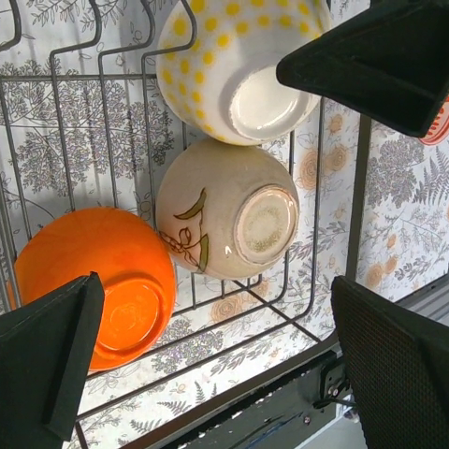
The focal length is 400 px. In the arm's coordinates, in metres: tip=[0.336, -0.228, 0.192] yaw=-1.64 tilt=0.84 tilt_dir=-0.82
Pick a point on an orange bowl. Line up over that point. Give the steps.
Orange bowl: at (100, 240)
Where the gripper would land: (65, 195)
Error right in the image ≈ 0.001 m
Error up in the image ≈ -0.018 m
Image right, in the arm's axes = (cos(yaw), sin(yaw)) = (cos(-1.64), sin(-1.64)) = (-0.069, -0.998)
Image up, in the arm's axes = (-sin(yaw), cos(yaw)) = (0.998, -0.069)
Move = error right × image right + error up × image up = 0.001 × (-0.069, -0.998) + (-0.018) × (0.998, -0.069) = (-0.018, 0.000) m
New position = tip + move = (0.336, -0.228) + (-0.018, 0.000) = (0.318, -0.228) m
Distance to move = √((-0.018)² + 0.000²) = 0.018 m
Already lined up (within 0.02 m)? 0.018 < 0.02, so yes
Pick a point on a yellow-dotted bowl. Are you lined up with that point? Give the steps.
Yellow-dotted bowl: at (224, 94)
Where the gripper would land: (65, 195)
Error right in the image ≈ 0.072 m
Error up in the image ≈ 0.068 m
Image right, in the arm's axes = (cos(yaw), sin(yaw)) = (cos(-1.64), sin(-1.64)) = (-0.069, -0.998)
Image up, in the arm's axes = (-sin(yaw), cos(yaw)) = (0.998, -0.069)
Move = error right × image right + error up × image up = 0.072 × (-0.069, -0.998) + 0.068 × (0.998, -0.069) = (0.063, -0.077) m
New position = tip + move = (0.336, -0.228) + (0.063, -0.077) = (0.399, -0.305) m
Distance to move = √(0.063² + (-0.077)²) = 0.099 m
Lined up (within 0.02 m)? 0.099 ≥ 0.02, so no
